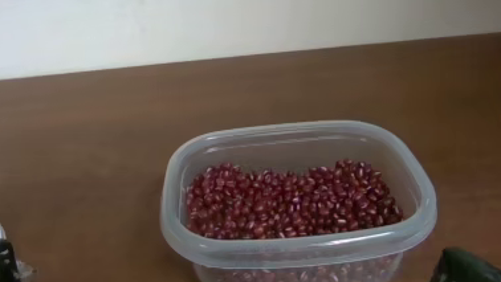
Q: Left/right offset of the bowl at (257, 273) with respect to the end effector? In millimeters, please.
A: 16 millimeters to the right.
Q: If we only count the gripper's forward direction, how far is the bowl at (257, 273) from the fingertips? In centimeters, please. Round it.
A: Roughly 11 centimeters.
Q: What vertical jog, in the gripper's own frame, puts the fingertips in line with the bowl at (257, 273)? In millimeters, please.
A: 118 millimeters down.
